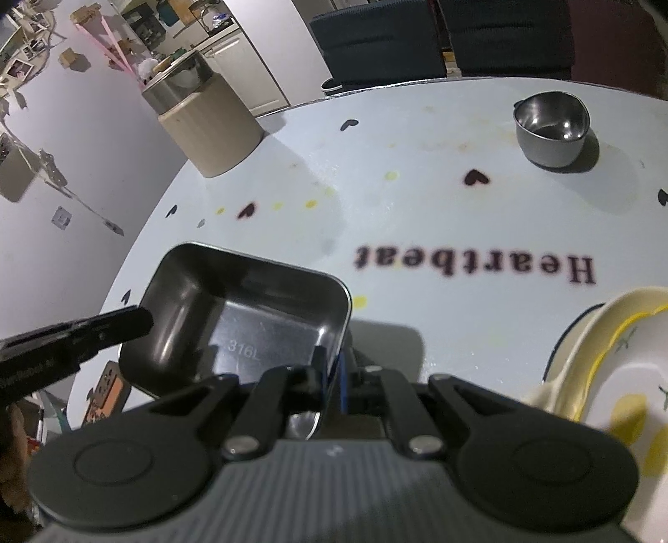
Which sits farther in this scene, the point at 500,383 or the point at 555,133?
the point at 555,133

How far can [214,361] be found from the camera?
0.196 metres

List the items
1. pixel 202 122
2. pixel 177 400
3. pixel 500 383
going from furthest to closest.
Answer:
pixel 202 122, pixel 500 383, pixel 177 400

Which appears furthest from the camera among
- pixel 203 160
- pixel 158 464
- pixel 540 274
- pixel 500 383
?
pixel 203 160

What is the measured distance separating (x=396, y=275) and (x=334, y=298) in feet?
0.351

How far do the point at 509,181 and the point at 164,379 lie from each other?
1.120ft

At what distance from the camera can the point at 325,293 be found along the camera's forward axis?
0.174 m

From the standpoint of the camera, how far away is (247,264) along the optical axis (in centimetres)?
17.7

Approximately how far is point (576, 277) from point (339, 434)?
221 millimetres

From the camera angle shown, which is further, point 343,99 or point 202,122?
point 343,99

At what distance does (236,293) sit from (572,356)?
0.682ft

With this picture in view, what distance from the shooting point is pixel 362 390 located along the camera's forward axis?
9.4 cm

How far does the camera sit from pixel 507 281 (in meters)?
0.220

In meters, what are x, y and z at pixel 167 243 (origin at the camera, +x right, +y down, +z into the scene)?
(-0.280, -0.069, 0.456)

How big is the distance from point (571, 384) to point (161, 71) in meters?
0.618

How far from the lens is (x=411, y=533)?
1.33 inches

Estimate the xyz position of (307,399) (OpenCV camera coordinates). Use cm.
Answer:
(-0.9, 3.7, 9.4)

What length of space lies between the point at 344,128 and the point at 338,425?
391mm

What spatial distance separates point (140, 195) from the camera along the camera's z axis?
84.2 cm

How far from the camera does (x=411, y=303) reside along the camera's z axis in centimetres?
24.7

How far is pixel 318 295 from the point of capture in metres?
0.179

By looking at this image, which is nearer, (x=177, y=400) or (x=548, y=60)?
(x=177, y=400)

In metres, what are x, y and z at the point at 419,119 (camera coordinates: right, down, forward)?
(0.112, -0.222, 0.362)
